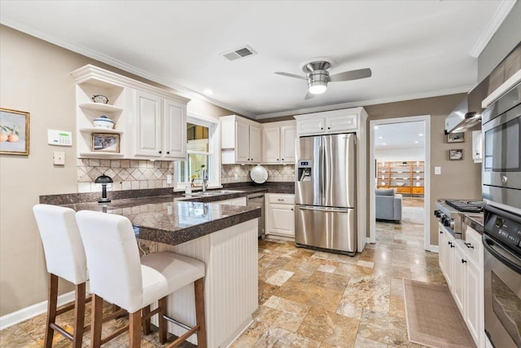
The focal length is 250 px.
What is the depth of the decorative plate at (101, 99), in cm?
249.8
